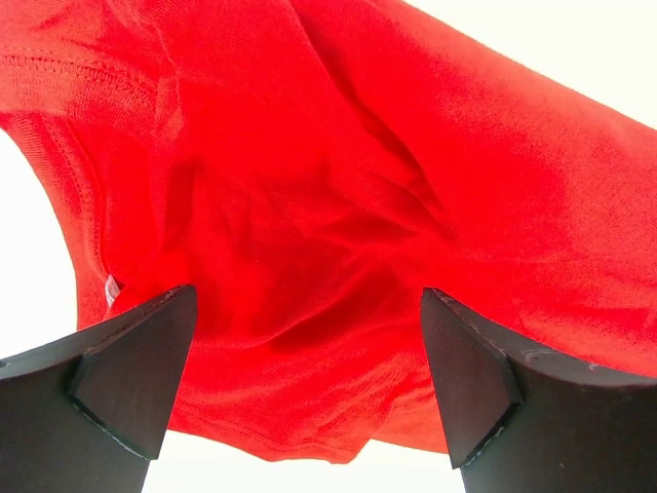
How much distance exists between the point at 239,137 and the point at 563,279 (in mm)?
144

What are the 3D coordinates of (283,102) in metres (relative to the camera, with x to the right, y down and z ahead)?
(-0.012, -0.047, 0.129)

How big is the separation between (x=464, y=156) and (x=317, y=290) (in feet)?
0.26

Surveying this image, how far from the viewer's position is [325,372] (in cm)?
19.7

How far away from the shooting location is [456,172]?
0.14 m

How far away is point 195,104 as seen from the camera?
13.2 centimetres

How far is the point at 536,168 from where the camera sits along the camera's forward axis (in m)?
0.14

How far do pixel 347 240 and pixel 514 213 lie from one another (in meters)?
0.06

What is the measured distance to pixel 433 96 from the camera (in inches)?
4.93

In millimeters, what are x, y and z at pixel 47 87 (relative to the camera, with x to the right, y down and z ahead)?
(-90, -53, 131)

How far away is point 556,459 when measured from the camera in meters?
0.07

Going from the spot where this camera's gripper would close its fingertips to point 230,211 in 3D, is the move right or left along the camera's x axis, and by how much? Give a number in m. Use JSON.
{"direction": "left", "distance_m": 0.029}

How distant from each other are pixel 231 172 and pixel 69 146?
5.9 cm

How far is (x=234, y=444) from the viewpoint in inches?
8.52

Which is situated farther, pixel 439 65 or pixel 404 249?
pixel 404 249

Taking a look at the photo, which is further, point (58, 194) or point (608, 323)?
point (608, 323)

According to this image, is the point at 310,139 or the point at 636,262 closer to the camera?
the point at 310,139

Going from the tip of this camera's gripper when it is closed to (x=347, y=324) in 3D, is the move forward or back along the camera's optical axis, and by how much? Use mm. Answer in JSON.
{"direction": "forward", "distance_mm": 34}

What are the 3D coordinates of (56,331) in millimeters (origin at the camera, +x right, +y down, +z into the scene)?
(-147, 45, 222)

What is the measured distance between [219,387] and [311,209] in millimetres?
99

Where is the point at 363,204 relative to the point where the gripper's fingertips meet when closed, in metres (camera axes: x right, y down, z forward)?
(0.022, -0.034, 0.004)

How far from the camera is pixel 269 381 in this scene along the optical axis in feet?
0.64

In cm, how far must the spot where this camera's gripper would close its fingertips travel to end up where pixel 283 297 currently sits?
2.6

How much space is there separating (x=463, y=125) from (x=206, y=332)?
0.424 feet

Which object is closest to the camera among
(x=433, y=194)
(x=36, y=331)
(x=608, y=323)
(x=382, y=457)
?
(x=433, y=194)

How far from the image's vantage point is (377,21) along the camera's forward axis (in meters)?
0.12

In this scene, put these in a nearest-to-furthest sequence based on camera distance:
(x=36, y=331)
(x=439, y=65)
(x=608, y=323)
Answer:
(x=439, y=65) → (x=608, y=323) → (x=36, y=331)
